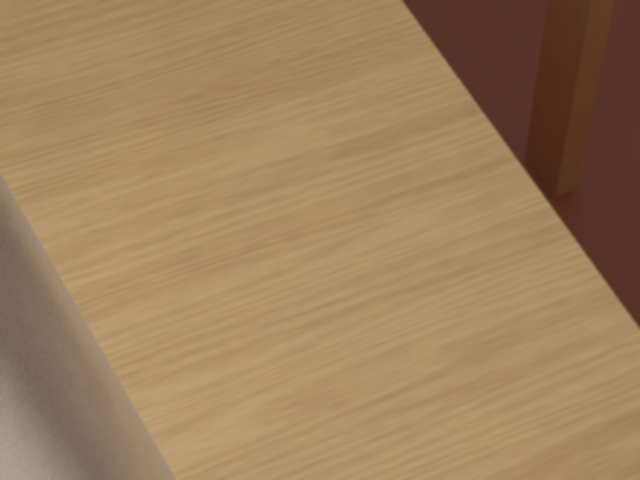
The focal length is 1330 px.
Of point column 114, row 450 and point column 374, row 413, the lower depth value goes to point column 114, row 450.
The straight-line distance between point column 374, row 413 and point column 114, row 450 is 39.7 cm.
Point column 75, row 373 sits 35.5 cm from the camera.
Point column 21, row 296 is at a depth of 32.1 cm.
Out of point column 282, row 472 and point column 205, row 196, closest to the camera is point column 282, row 472.
Relative to the camera, point column 79, row 434 sits at a depth of 36.2 cm.
Measured point to point, point column 75, row 373 and point column 205, row 196 are 52.8 cm apart.
